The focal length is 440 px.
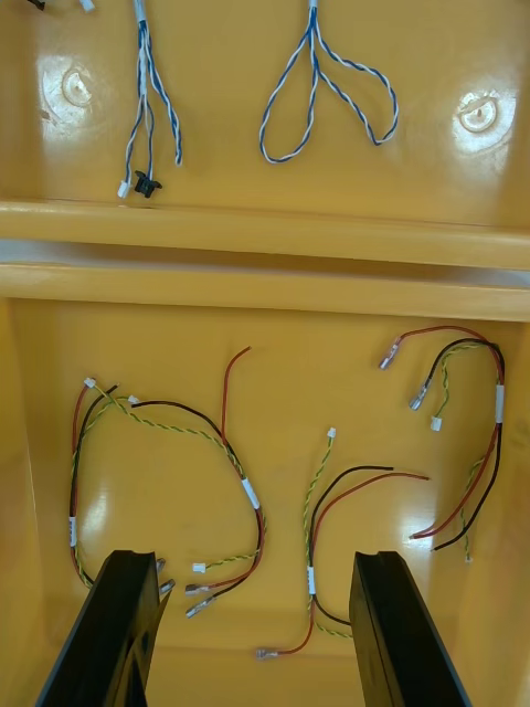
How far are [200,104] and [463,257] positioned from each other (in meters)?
0.15

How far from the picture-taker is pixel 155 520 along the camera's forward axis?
0.961 ft

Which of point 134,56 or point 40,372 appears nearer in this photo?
point 134,56

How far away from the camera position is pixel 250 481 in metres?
0.28

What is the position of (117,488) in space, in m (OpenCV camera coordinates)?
(-0.091, 0.090, 0.287)

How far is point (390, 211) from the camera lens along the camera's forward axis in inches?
9.37

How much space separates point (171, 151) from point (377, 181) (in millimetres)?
111

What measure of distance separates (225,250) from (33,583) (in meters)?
0.28

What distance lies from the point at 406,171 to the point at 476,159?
0.04 metres

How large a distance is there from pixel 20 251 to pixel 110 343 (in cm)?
8.1

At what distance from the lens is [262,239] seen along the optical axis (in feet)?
0.60

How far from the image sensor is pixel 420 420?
271mm

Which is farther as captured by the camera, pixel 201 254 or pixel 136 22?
pixel 136 22

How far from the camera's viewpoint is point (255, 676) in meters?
0.31

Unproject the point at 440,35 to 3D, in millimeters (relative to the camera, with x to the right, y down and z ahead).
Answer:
(92, -158, 215)

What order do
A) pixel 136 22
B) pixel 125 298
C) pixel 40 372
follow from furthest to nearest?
pixel 40 372
pixel 136 22
pixel 125 298

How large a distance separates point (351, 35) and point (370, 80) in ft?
0.07

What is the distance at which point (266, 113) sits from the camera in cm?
22.5

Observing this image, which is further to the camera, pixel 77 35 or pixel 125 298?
pixel 77 35

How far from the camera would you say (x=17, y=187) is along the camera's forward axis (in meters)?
0.23

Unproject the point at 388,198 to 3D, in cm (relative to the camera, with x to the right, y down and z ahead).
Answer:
(7.2, -8.4, 23.6)

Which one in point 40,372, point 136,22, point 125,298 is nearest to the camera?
point 125,298

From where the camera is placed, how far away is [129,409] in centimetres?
27.1
